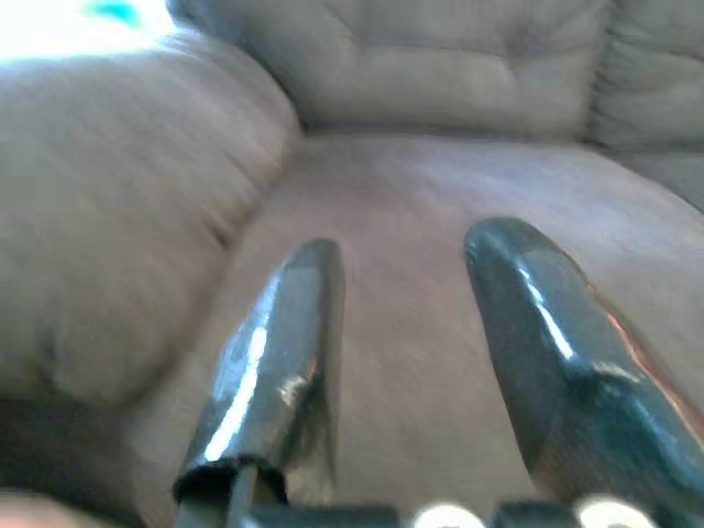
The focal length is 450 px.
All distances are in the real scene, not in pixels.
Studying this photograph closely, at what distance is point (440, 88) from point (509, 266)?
1.999 feet

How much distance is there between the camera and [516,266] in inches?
2.91

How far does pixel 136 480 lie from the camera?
0.898ft

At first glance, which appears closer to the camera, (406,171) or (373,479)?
(373,479)

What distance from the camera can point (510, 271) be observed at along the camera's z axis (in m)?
0.075

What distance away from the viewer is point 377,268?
334mm

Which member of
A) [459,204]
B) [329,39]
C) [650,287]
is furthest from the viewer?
[329,39]

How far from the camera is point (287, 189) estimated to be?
1.462ft

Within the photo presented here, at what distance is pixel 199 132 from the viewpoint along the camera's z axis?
362 mm

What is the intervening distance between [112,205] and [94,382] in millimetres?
95

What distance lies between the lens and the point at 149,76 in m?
0.370

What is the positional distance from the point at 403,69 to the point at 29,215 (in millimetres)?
529

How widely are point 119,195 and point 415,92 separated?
1.572 feet

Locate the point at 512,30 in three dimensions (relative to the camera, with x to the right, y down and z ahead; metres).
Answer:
(0.232, -0.320, 0.630)

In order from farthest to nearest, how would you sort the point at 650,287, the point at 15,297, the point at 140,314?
the point at 650,287
the point at 140,314
the point at 15,297

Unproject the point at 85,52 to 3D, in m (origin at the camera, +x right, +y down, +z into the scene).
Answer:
(-0.212, -0.160, 0.350)

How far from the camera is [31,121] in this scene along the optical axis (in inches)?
9.77

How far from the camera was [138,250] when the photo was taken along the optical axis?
24.5cm

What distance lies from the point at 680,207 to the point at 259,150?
0.454 m

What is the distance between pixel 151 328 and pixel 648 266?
369mm

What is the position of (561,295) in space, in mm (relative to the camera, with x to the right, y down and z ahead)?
(31, 6, 65)

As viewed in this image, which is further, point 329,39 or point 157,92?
point 329,39

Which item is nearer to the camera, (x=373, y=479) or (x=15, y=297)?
(x=15, y=297)
